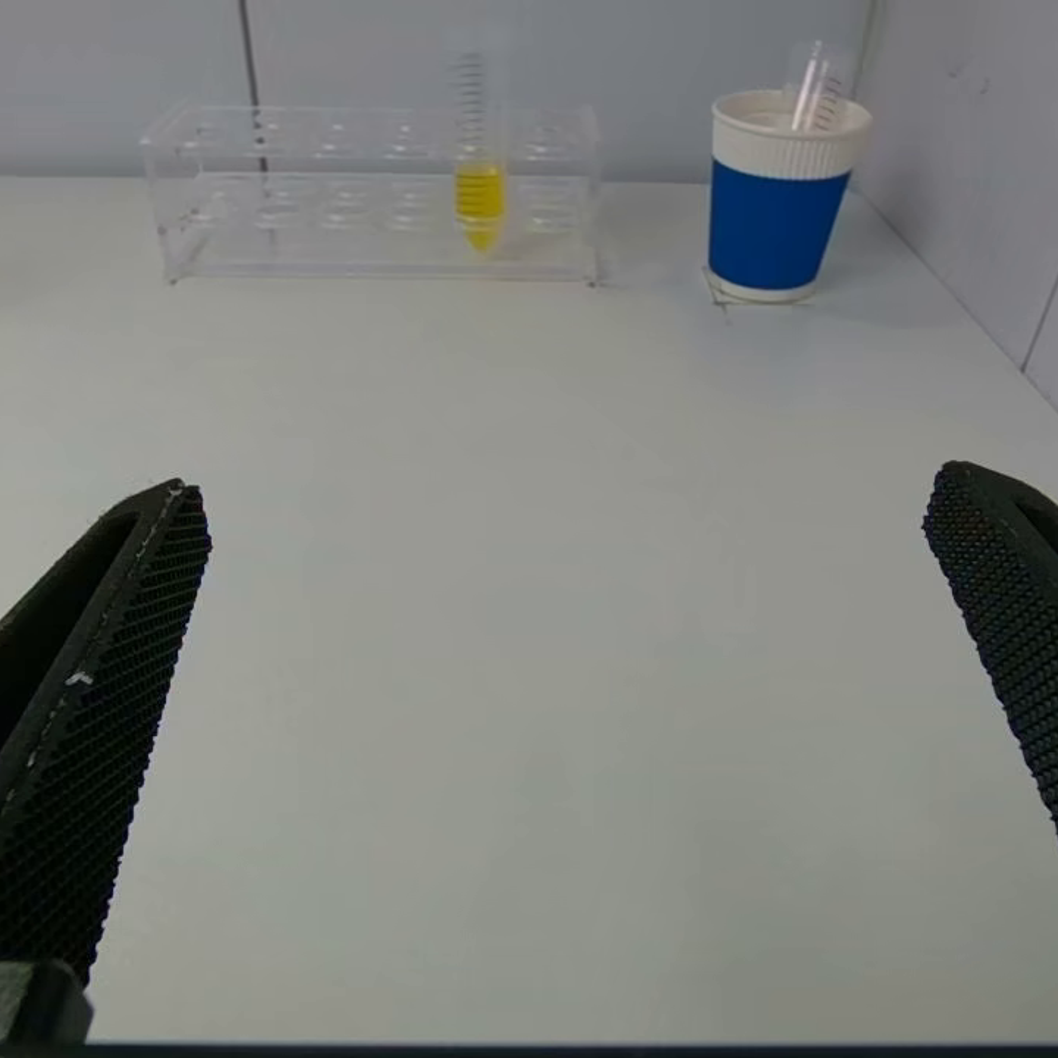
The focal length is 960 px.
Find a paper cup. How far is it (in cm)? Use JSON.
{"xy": [783, 166], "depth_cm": 45.3}
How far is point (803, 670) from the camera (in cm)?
29.4
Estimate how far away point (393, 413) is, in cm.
41.0
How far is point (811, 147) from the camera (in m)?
0.445
